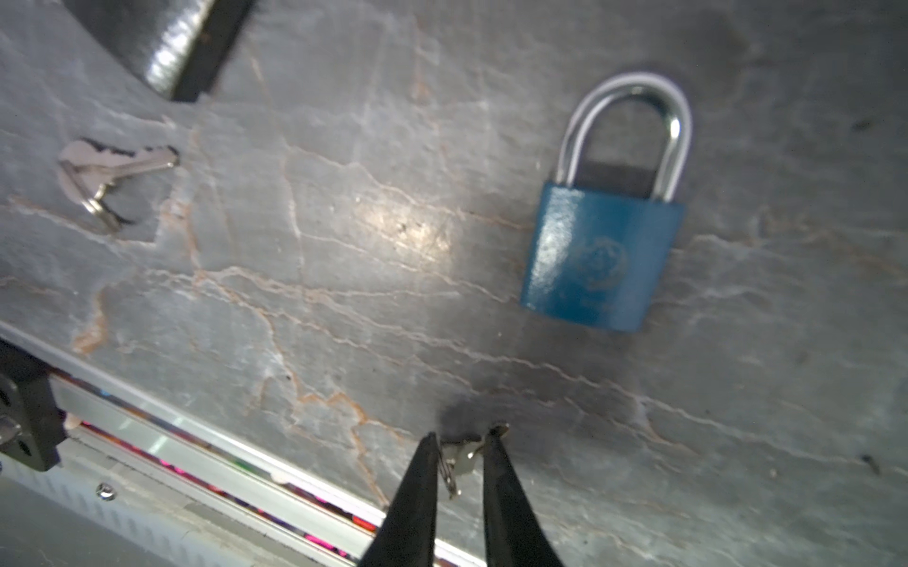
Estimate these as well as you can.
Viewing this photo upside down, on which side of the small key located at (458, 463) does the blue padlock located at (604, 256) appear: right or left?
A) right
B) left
B)
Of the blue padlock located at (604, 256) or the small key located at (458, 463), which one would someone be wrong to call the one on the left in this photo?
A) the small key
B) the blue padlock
B)
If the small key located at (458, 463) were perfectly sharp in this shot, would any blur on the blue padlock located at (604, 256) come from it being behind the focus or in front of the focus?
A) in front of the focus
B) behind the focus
A)
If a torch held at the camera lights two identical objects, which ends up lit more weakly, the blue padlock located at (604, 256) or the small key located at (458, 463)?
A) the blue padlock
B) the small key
B)
